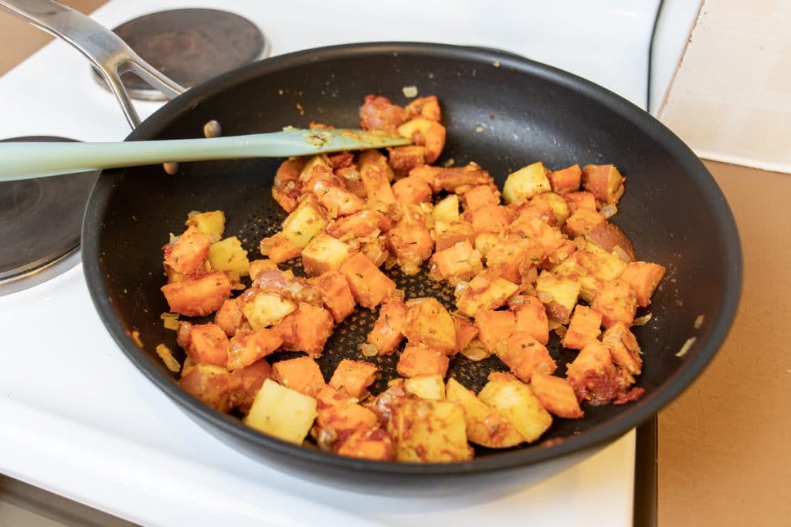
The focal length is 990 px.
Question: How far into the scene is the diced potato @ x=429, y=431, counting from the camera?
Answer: 42.6 cm

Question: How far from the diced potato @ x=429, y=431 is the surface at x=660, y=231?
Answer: 17.7 cm

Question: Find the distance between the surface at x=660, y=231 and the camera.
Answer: 51.6 cm

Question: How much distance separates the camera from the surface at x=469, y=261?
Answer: 52.7 cm

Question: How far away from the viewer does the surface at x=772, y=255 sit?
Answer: 55.0 cm

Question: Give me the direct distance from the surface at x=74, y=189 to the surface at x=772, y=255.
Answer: 38.7 cm

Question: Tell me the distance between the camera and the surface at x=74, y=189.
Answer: 53.8 cm

